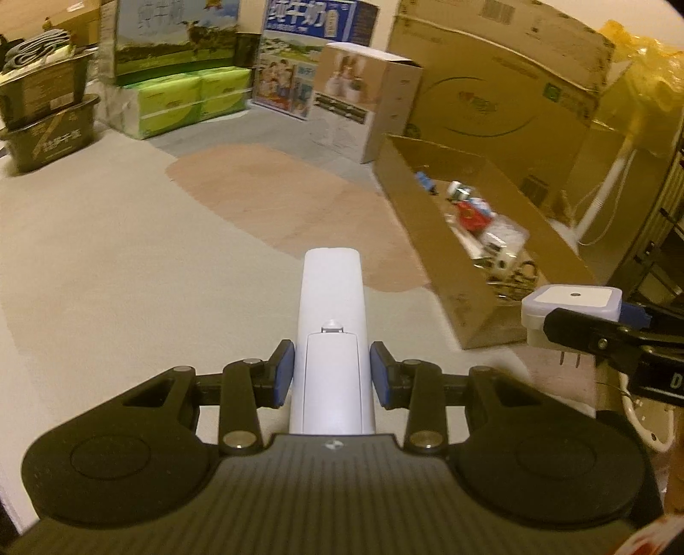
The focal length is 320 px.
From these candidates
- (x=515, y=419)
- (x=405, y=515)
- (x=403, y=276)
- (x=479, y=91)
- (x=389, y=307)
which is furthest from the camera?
(x=479, y=91)

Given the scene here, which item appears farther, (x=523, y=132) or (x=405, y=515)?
(x=523, y=132)

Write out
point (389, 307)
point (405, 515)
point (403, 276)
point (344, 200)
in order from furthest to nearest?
point (344, 200)
point (403, 276)
point (389, 307)
point (405, 515)

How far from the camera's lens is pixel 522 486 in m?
0.040

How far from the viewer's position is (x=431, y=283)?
325 millimetres

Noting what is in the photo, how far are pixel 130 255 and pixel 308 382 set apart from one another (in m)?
0.237

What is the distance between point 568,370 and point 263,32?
794mm

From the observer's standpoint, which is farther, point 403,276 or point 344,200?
point 344,200

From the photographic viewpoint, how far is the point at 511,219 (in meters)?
0.453

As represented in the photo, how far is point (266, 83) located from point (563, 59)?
60.0 centimetres

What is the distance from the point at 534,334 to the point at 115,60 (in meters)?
0.647

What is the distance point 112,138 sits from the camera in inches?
17.29

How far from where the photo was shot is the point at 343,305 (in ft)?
0.559

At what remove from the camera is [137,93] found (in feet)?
1.253

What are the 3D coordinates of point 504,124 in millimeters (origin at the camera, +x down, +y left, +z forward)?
(-255, -298, 455)

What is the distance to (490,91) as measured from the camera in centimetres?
43.6

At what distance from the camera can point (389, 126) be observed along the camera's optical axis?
503 mm

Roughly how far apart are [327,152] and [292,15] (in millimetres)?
323

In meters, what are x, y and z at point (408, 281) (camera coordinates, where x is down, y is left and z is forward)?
(0.011, -0.076, 0.320)

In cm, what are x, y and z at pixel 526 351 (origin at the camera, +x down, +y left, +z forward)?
(8.4, -20.2, 28.2)

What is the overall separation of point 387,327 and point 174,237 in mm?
226

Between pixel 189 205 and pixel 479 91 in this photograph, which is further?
pixel 479 91

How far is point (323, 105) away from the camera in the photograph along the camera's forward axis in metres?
0.490
